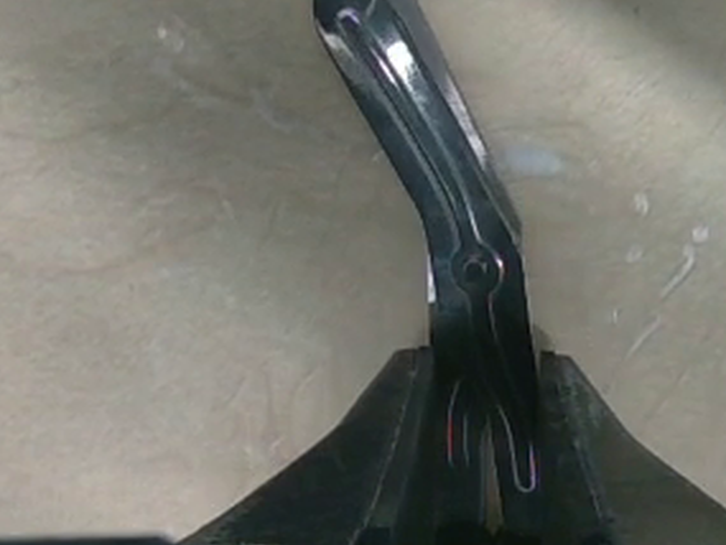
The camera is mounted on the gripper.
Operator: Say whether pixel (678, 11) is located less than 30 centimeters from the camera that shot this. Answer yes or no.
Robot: yes
